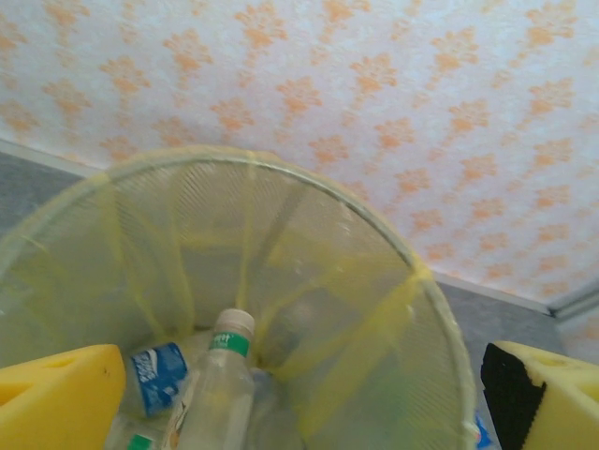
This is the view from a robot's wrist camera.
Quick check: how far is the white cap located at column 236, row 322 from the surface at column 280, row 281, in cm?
7
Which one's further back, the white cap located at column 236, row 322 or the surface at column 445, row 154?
surface at column 445, row 154
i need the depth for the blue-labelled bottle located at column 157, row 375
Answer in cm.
36
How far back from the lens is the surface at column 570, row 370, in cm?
7
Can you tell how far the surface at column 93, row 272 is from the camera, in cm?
22
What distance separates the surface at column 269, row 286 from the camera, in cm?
36
